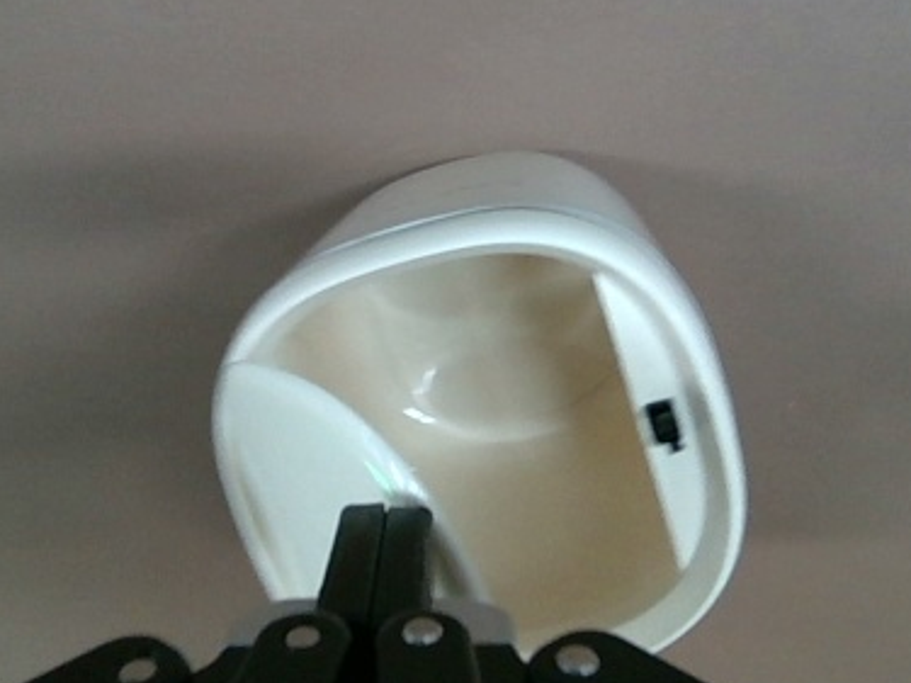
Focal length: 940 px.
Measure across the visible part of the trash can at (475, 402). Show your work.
Real size ≈ 12.7 cm
Edges: (214, 402), (732, 402)
Apparent size = 732 - 214 = 518 px
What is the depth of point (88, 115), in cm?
35.5
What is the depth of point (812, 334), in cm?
35.2
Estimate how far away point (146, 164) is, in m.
0.357
